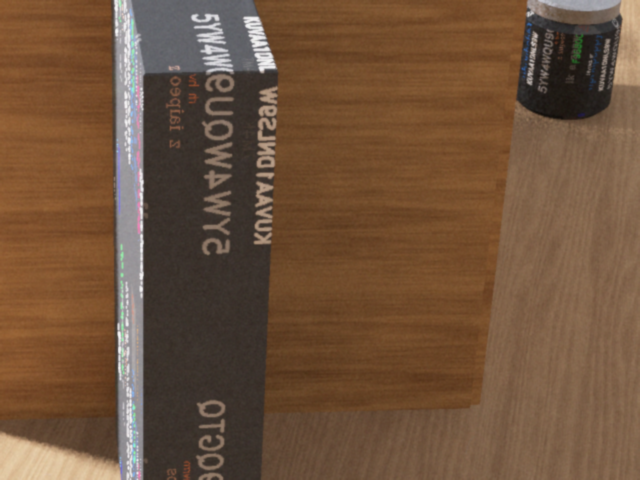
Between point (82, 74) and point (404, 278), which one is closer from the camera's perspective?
point (82, 74)

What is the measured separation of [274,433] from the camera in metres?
0.998

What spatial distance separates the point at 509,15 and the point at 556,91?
45.4 cm

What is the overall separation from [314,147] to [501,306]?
0.249 meters

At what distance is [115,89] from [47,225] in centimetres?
11.6

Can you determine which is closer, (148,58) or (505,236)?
(148,58)

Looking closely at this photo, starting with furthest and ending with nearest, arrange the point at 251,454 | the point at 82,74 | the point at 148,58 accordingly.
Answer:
the point at 82,74 > the point at 251,454 > the point at 148,58

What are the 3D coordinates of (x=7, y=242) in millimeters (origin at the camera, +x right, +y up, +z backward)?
(-167, -1, -938)

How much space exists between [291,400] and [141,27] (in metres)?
0.360

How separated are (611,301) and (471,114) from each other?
25.9 cm

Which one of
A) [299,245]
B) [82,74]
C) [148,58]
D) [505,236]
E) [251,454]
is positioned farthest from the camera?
[505,236]

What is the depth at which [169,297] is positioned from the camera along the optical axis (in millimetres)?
718

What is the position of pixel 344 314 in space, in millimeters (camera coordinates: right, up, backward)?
(14, -42, -985)

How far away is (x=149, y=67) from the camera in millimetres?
671

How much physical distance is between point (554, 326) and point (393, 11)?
0.297 metres

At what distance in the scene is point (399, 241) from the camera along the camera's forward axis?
96.5 centimetres

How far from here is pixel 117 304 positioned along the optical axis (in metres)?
0.914

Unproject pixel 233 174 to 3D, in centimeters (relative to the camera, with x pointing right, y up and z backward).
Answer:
(-3.4, 2.6, -69.4)

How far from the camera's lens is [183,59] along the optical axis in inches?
26.72

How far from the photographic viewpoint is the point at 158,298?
718 mm

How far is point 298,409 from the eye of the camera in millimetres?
1015

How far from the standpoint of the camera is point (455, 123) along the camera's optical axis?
93.1cm

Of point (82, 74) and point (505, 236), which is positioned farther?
point (505, 236)
